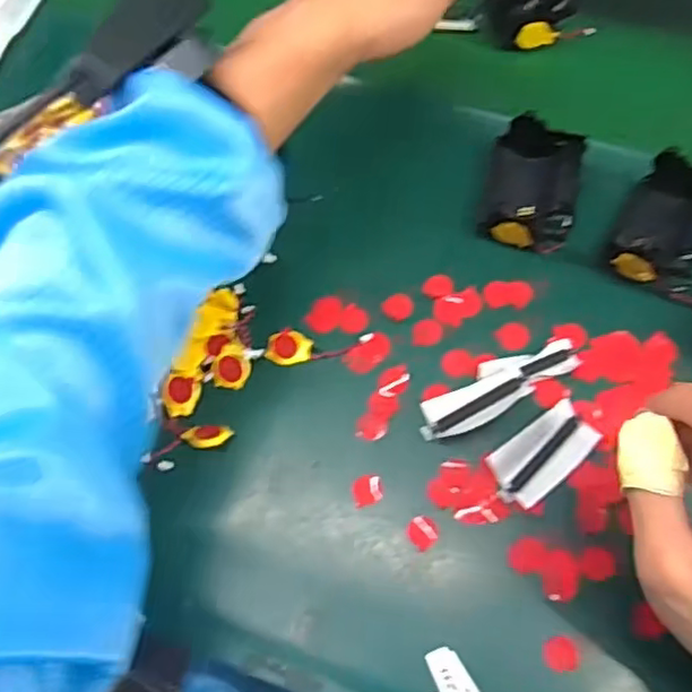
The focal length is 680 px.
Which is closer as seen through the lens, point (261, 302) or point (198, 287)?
point (198, 287)

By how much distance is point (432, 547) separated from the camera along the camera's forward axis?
0.35 meters

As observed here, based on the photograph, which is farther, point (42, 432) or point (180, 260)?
point (180, 260)

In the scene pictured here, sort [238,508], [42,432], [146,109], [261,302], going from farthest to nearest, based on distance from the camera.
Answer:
[261,302], [238,508], [146,109], [42,432]

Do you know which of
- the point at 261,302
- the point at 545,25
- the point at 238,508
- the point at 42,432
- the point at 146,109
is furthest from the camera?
the point at 545,25

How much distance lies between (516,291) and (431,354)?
0.07m

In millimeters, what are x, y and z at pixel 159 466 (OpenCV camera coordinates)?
(-99, 64, 362)

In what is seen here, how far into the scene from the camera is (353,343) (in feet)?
1.29

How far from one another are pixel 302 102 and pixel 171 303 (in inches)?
4.90

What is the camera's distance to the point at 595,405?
1.222ft

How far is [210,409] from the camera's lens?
0.38 meters

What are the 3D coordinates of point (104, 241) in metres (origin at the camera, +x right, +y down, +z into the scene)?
(-0.091, -0.039, 0.256)

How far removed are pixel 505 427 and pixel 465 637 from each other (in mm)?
108

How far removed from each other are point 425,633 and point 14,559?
0.20 m

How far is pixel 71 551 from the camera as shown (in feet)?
0.76

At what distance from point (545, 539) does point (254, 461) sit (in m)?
0.16

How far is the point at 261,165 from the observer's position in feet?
0.97

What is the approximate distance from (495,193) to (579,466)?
0.17 metres

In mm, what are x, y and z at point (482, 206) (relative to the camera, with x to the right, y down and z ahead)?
(83, -85, 416)

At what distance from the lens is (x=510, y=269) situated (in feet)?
1.34

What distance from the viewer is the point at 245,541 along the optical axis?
353 millimetres

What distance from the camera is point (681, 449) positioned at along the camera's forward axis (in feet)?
0.90

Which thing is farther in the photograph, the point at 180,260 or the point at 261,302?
the point at 261,302
